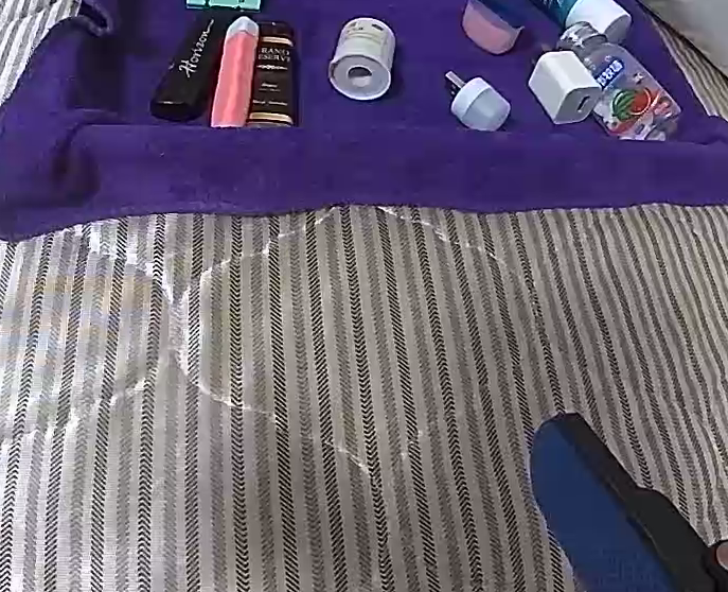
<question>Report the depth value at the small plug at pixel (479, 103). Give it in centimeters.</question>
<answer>Approx. 29.9 cm.</answer>
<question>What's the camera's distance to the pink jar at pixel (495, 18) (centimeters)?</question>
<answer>Approx. 32.9 cm.</answer>
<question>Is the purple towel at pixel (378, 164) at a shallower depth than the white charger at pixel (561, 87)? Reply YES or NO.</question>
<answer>YES.</answer>
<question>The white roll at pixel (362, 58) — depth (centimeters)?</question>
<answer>Approx. 29.1 cm.</answer>
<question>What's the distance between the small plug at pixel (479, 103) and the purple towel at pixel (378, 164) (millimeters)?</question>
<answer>Approx. 71 mm.</answer>
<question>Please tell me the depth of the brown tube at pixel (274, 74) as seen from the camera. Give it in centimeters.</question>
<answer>Approx. 29.5 cm.</answer>
